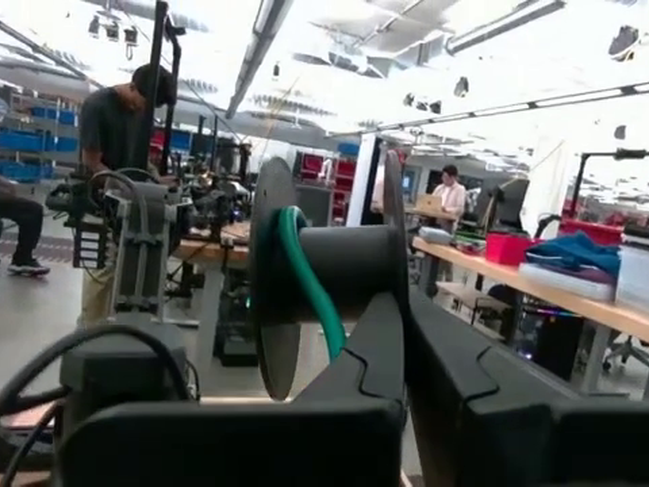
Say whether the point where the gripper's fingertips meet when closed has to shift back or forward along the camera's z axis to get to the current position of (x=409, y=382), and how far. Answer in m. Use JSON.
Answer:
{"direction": "back", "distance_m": 0.021}

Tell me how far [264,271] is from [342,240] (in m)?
0.023

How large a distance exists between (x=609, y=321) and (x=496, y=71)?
477.8 centimetres

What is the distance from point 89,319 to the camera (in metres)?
2.366

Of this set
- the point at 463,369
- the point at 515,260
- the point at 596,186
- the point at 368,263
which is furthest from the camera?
the point at 596,186

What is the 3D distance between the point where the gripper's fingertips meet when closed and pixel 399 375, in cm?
4.4

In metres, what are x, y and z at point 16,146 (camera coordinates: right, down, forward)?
(-3.532, -1.115, 5.251)

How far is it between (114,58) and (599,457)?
6.175m

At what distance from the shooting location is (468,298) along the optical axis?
206.2 cm

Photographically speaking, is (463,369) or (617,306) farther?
(617,306)

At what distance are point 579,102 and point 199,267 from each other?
4.530 meters

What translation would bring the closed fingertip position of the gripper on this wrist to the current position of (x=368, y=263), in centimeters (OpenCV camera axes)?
(-0.6, -1.2, 1.0)

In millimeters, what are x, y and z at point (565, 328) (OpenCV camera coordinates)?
(1734, 606, 3028)

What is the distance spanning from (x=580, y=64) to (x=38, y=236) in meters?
5.345

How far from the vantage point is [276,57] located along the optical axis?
5188 millimetres

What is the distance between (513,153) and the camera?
17.680 feet

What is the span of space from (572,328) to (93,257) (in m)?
3.016

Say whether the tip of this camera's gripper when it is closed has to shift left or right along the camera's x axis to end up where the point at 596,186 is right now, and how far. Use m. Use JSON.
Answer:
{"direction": "right", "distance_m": 2.411}

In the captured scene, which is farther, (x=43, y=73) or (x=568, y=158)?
(x=43, y=73)

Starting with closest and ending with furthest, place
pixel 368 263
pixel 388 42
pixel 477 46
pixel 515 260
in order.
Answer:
1. pixel 368 263
2. pixel 515 260
3. pixel 477 46
4. pixel 388 42

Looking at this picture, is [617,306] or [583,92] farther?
[583,92]

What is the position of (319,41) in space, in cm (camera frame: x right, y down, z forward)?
(-4.7, -239.6, 517.4)

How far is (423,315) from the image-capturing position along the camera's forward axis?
0.087 metres

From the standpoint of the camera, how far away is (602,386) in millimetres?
3046

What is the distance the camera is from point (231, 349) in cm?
268.6

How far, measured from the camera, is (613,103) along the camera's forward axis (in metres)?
4.601

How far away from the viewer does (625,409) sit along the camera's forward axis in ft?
0.110
